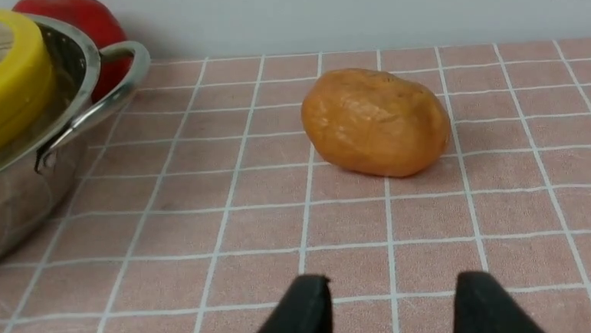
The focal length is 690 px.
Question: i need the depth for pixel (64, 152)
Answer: It's about 16 in away.

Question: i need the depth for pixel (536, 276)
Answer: It's about 13 in away.

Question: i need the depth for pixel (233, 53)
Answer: It's about 24 in away.

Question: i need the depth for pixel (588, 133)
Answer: It's about 17 in away.

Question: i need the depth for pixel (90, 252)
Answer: It's about 16 in away.

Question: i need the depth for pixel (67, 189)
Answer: It's about 17 in away.

